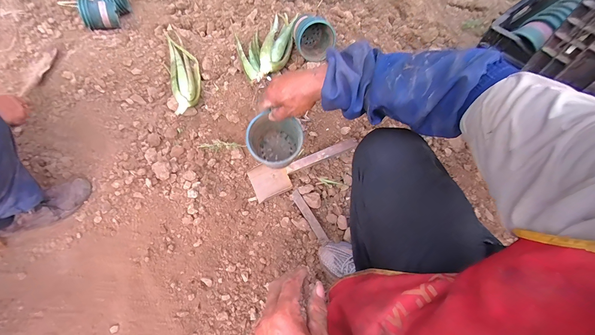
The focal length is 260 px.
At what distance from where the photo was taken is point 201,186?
0.686 m

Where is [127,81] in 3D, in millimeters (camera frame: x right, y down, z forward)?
(-502, -253, 774)

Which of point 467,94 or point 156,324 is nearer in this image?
point 467,94

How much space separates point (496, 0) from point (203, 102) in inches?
33.10

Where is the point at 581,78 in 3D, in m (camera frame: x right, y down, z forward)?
(0.516, -0.162, 0.477)

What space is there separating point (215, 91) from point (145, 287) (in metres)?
0.535

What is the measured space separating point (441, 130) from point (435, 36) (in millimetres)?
531

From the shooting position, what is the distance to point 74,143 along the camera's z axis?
29.57 inches

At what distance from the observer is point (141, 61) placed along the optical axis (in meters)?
0.803

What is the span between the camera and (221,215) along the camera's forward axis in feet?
2.212

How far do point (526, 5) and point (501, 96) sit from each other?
0.459m

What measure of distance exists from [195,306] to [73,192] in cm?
45.2

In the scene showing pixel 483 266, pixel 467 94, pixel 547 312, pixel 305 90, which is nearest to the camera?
pixel 547 312

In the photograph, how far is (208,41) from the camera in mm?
834

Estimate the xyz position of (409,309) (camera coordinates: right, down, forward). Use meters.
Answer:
(0.142, 0.179, 0.332)

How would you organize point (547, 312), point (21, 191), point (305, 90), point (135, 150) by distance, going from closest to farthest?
point (547, 312), point (305, 90), point (21, 191), point (135, 150)

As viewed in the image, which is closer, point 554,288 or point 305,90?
point 554,288

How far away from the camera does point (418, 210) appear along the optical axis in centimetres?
38.6

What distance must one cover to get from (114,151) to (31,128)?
0.351m

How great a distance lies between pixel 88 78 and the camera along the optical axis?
0.745 metres

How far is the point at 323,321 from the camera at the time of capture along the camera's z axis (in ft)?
0.946

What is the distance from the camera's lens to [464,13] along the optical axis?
72.6 centimetres
